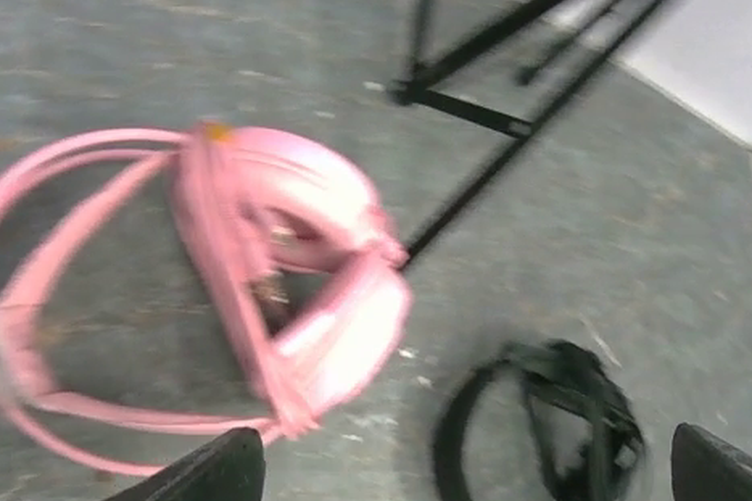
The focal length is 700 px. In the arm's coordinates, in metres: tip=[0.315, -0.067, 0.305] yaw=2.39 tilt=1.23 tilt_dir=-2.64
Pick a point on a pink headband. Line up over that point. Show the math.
Pink headband: pixel (276, 200)
Where the gripper would land: (103, 479)
Gap right in the image ≈ 0.042 m
Gap up in the image ≈ 0.135 m
Image right, in the arm's axes = (cos(yaw), sin(yaw)) = (cos(2.39), sin(2.39)) = (-0.731, 0.683)
Image up, in the arm's axes = (-sin(yaw), cos(yaw)) = (-0.683, -0.731)
Move = gap right · image right + gap up · image up = 0.042 · (-0.731, 0.683) + 0.135 · (-0.683, -0.731) = (-0.123, -0.070) m
Goal = tip + move = (0.315, -0.067) + (-0.123, -0.070) = (0.192, -0.137) m
Distance to move = √((-0.123)² + (-0.070)²) = 0.142 m
Lined up before the move (within 0.02 m)? 0.142 ≥ 0.02, so no
